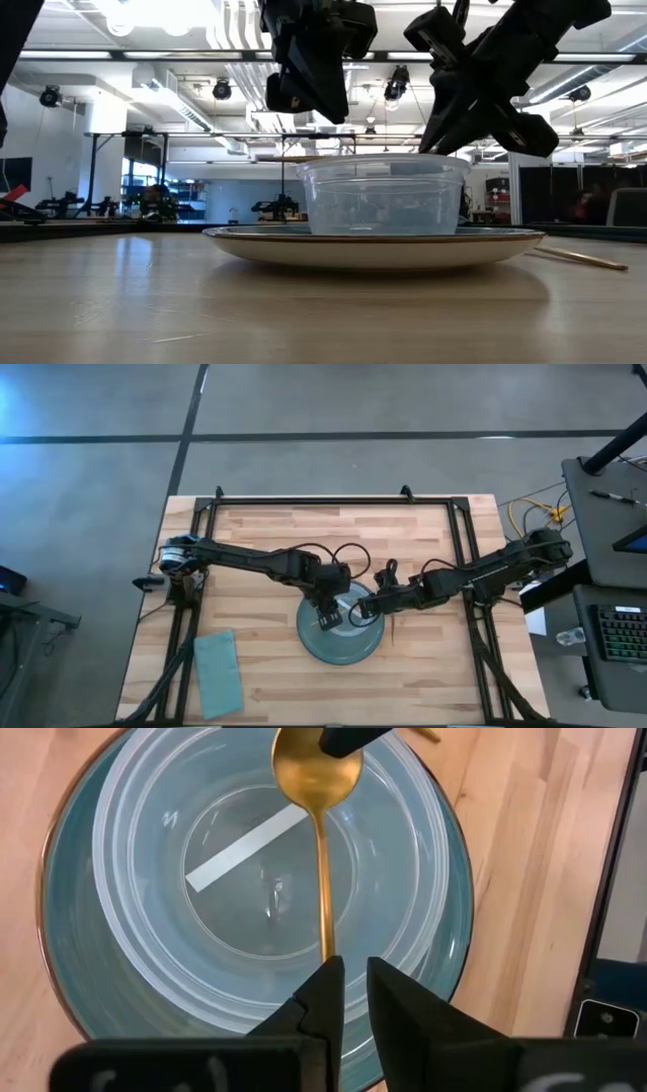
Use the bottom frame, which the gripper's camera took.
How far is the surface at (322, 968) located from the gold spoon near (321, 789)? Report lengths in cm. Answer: 8.1 cm
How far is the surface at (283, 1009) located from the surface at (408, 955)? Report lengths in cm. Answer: 11.7 cm
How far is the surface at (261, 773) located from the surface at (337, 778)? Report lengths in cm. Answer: 9.1 cm
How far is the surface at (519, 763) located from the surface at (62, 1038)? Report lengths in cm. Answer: 39.3 cm
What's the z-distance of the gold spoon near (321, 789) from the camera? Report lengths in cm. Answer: 13.8 cm
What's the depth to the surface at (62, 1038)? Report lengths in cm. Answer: 18.6 cm
